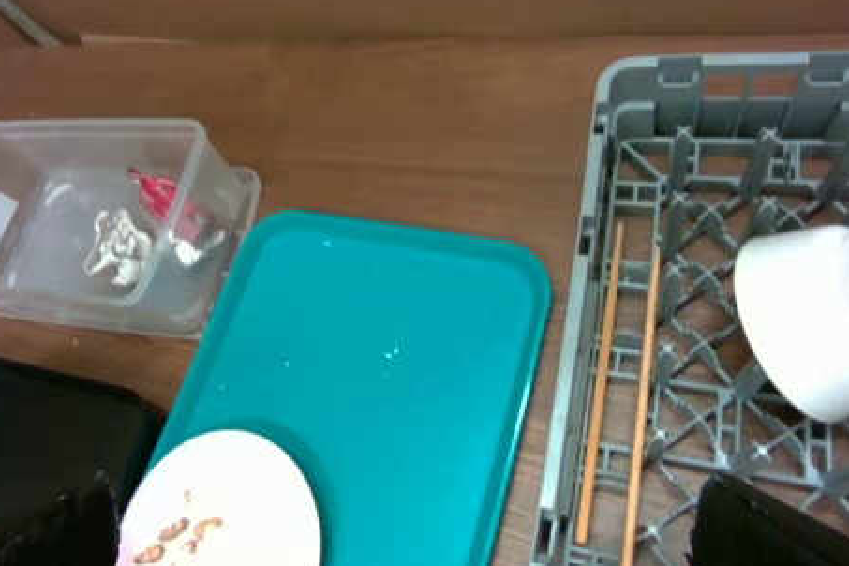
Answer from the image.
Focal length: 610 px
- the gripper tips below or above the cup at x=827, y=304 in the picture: below
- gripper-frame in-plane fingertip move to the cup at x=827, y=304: 0.23 m right and 0.08 m down
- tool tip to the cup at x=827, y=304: 0.33 m
